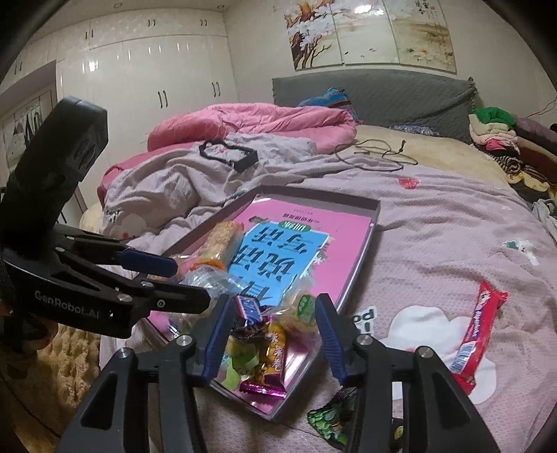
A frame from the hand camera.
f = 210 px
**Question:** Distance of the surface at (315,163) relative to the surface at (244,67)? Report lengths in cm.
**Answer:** They're about 285.4 centimetres apart.

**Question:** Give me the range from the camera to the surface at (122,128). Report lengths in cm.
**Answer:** Approximately 156.5 centimetres.

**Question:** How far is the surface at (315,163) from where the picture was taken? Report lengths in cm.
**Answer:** Estimated at 52.3 centimetres.

